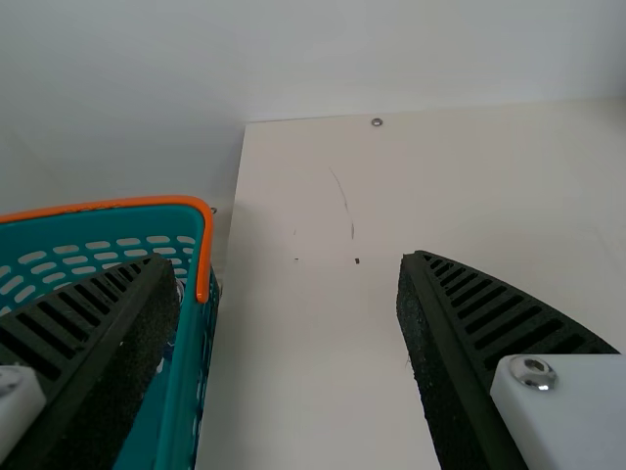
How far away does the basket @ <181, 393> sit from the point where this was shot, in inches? Roughly 9 inches.
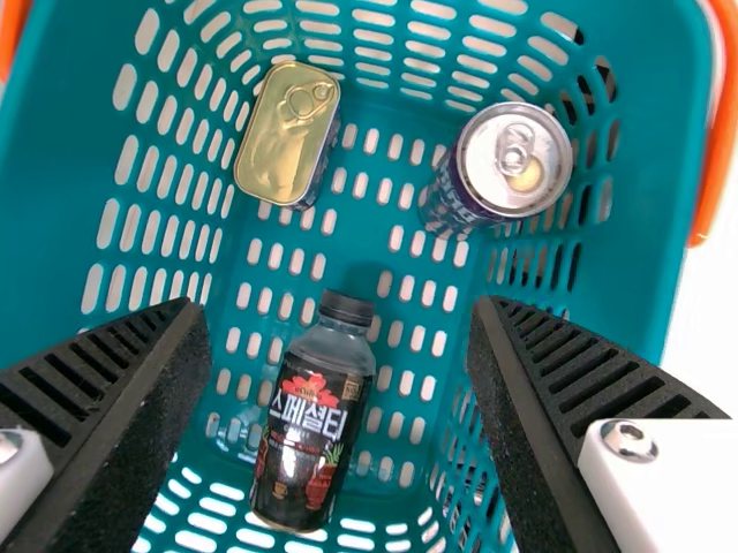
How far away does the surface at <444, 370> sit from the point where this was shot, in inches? Roughly 14 inches.
